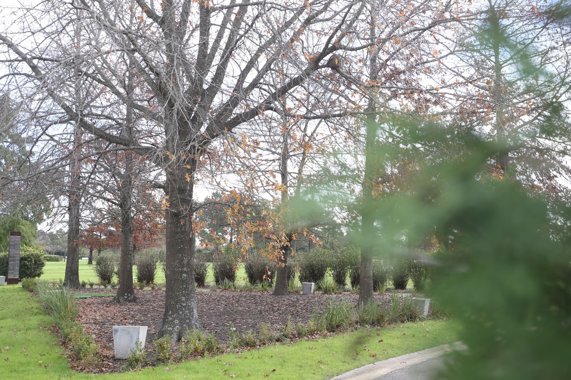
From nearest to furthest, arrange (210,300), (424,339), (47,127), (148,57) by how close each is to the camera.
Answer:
(424,339), (148,57), (47,127), (210,300)

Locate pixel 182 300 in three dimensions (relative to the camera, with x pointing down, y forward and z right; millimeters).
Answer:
(2407, 9778, -2232)

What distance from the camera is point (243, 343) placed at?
30.9 feet

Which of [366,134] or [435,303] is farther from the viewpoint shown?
[366,134]

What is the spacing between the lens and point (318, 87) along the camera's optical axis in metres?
8.73

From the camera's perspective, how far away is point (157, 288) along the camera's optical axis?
2158cm

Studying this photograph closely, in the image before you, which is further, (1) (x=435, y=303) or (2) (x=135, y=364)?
(2) (x=135, y=364)

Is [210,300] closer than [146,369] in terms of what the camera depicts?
No

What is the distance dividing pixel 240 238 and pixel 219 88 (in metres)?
2.71

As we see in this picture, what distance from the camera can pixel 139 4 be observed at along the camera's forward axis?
861 cm

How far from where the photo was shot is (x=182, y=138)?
9.23m

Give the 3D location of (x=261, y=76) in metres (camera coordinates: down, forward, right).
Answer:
(-2.24, 8.94, -0.47)

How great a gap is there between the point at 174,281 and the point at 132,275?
23.9 ft

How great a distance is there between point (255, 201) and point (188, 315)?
3142 mm

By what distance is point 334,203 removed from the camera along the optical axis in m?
0.80

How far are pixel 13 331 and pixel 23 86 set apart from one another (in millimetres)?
6798

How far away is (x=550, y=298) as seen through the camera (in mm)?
479

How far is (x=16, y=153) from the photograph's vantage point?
360 inches

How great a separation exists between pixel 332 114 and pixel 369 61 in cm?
147

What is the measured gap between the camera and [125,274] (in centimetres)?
1616

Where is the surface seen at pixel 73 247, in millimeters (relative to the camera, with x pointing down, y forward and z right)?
(2652, 20835, -9818)

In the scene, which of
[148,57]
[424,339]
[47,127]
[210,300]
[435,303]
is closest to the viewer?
[435,303]

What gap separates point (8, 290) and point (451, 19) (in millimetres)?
20236
